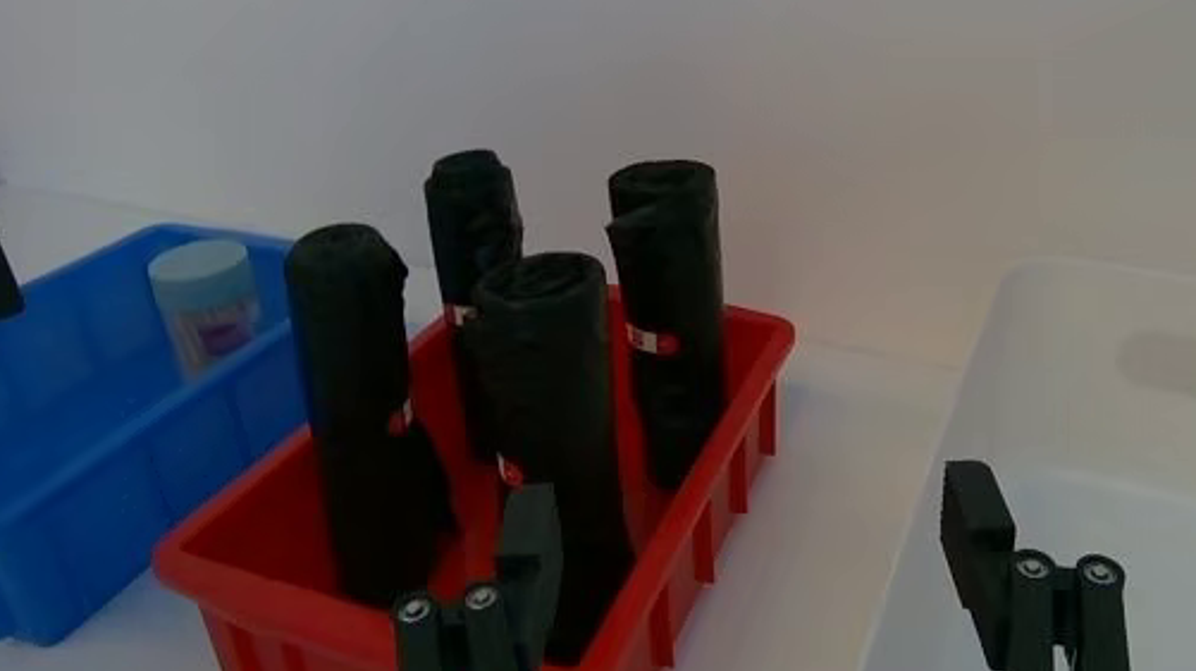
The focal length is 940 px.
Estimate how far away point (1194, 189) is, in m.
0.48
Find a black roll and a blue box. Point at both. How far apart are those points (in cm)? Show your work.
Black roll: at (667, 242), depth ≈ 40.0 cm
Blue box: at (99, 447), depth ≈ 38.7 cm
Gap across the image ≈ 25.1 cm
Depth gap = 40.0 - 38.7 = 1.3 cm
Distance = √(gap across the image² + depth gap²) = √(25.1² + 1.3²) = 25.1 cm
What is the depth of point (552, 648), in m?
0.36
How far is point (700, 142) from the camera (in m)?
0.57
